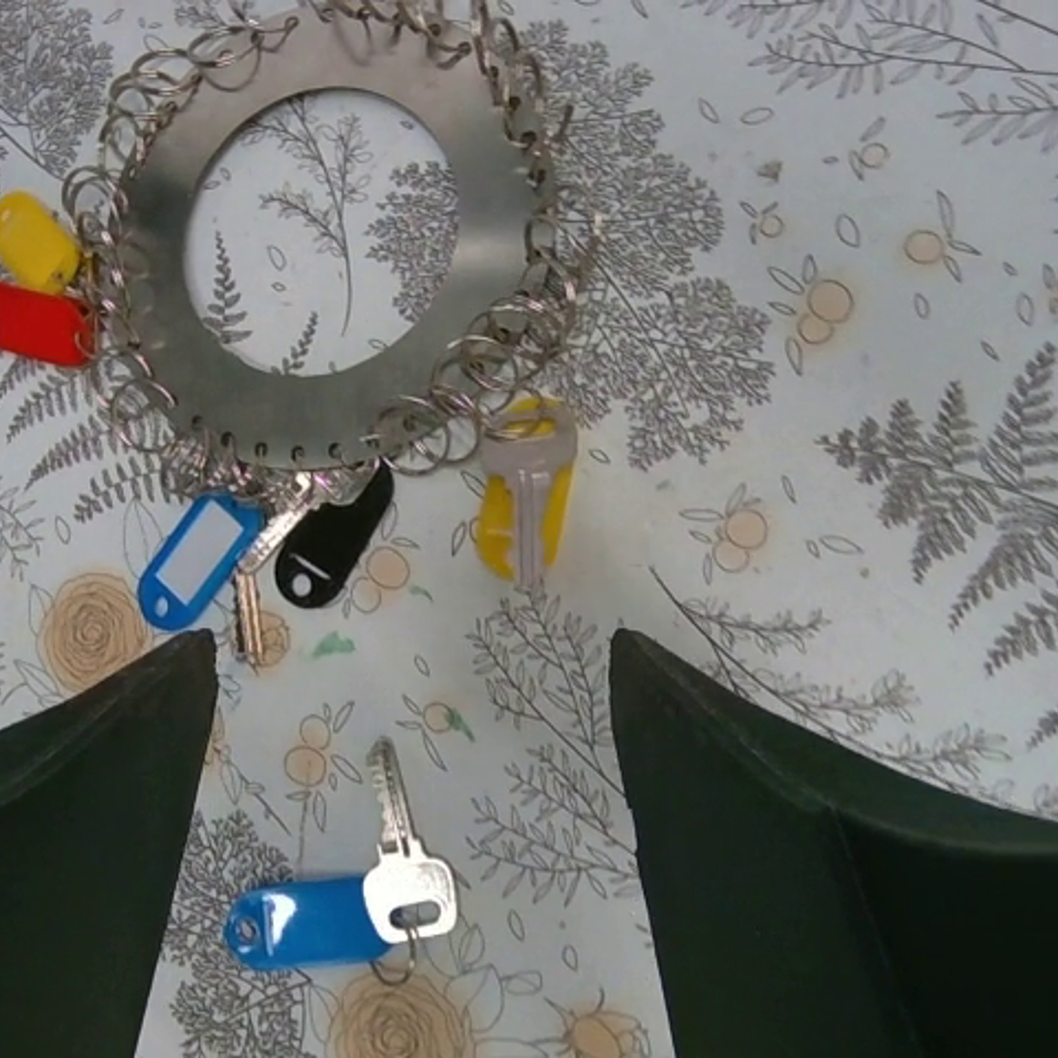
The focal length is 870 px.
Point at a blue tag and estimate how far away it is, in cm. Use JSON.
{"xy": [300, 924], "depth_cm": 23.4}
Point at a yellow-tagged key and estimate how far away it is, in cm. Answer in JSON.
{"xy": [31, 243], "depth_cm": 27.5}
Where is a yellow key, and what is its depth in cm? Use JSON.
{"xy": [497, 508], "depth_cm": 23.2}
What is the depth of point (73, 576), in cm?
27.2
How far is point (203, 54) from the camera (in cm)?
27.0
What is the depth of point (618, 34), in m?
0.23
